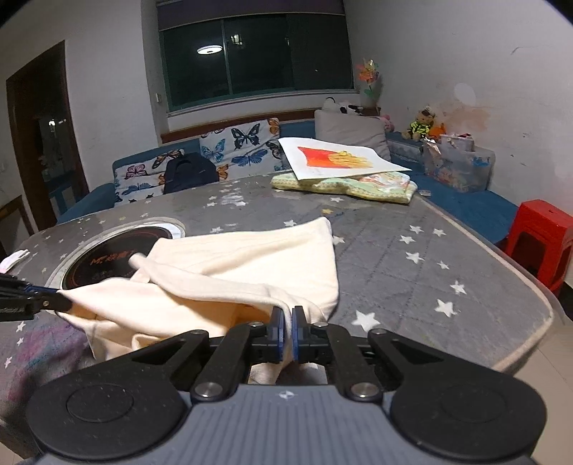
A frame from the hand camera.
- Quick one: depth of point <209, 111>?
- In this image, the depth of point <209, 111> is roughly 7.4 feet.
- What distance separates point <476, 81> from the camera?
- Along the camera's viewing axis, point <476, 81> is 3.5 feet out.
- Please determine whether point <390, 62> is closer to the camera than point <59, 236>.
- no
- Check: point <154, 86> nearer than 3.3 feet to camera?
- no
